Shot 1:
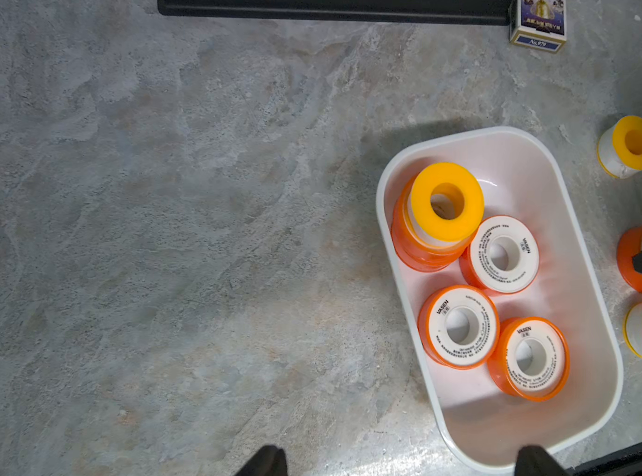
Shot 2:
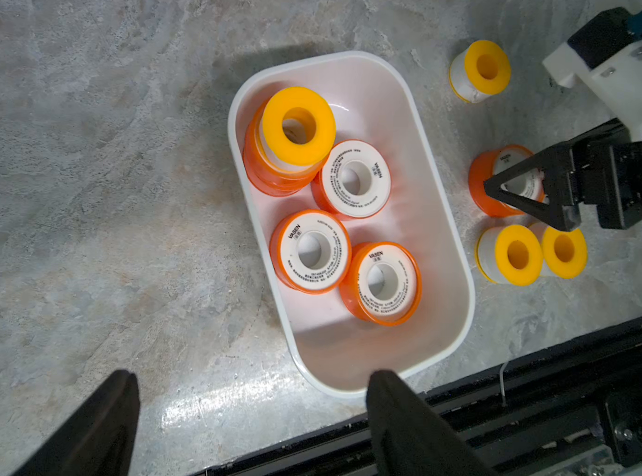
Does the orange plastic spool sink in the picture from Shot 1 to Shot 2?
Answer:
no
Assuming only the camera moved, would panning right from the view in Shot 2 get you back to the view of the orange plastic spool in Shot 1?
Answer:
no
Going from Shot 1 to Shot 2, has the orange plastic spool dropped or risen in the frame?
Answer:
risen
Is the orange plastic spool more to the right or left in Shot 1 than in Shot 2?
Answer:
right
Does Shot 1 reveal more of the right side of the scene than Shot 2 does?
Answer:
no
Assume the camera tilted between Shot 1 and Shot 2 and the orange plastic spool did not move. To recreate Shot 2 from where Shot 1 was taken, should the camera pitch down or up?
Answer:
down
